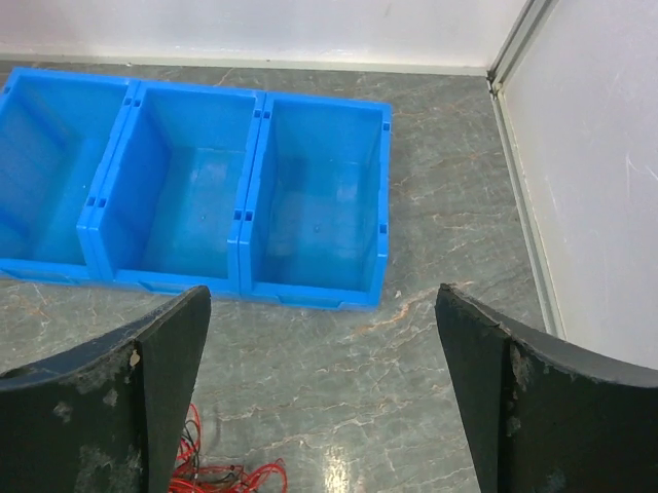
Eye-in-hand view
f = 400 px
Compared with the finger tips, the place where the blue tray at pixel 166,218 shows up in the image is higher.
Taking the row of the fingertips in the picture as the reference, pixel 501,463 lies below it.
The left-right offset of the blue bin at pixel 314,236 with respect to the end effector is 1.1cm to the left.
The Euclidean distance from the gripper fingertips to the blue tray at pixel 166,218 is 43.5cm.
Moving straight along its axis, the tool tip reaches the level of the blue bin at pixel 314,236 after 26.5cm.
